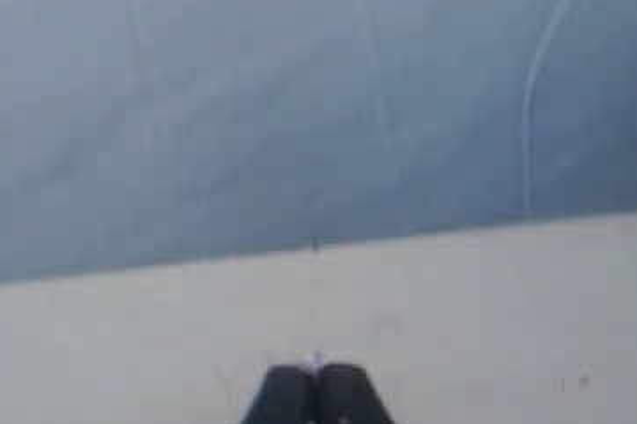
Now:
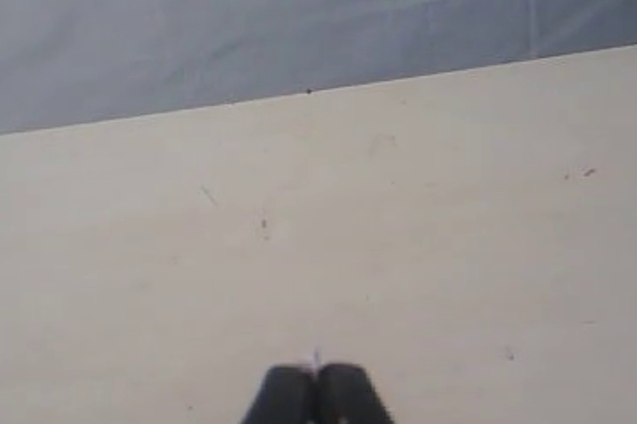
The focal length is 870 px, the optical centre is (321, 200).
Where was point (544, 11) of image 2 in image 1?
[534, 152]
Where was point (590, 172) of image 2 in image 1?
[581, 375]
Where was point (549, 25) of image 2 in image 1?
[539, 165]
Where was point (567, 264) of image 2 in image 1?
out of view
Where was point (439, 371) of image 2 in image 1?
out of view
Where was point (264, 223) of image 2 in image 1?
hidden
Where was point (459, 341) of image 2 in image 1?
out of view
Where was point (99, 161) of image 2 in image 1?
[111, 323]
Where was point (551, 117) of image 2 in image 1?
[544, 301]
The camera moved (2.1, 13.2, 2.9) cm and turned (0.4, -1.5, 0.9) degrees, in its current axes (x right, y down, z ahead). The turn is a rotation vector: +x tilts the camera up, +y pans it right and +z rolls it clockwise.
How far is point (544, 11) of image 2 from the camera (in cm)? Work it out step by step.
In image 1: (534, 152)
Lens distortion: small
With the camera's turn undone = (534, 152) rotated by (-0.4, 1.5, -0.9) degrees = (557, 154)
Disparity in y = 154 - 11 = 143 px
Pixels from centre = 154 - 200 = -46 px
Depth = (focal length * move down - pixels from centre * move ahead) / disparity = (870 * 13.2 - (-46) * 2.9) / 143 = (11484 - (-133.4)) / 143 = 11617.4 / 143 = 81.2 cm
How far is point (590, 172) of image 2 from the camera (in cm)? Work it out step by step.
In image 1: (581, 375)
Lens distortion: small
With the camera's turn undone = (581, 375) rotated by (-0.4, 1.5, -0.9) degrees = (609, 378)
Disparity in y = 378 - 172 = 206 px
Pixels from centre = 378 - 200 = 178 px
Depth = (focal length * move down - pixels from centre * move ahead) / disparity = (870 * 13.2 - 178 * 2.9) / 206 = (11484 - 516.2) / 206 = 10967.8 / 206 = 53.2 cm
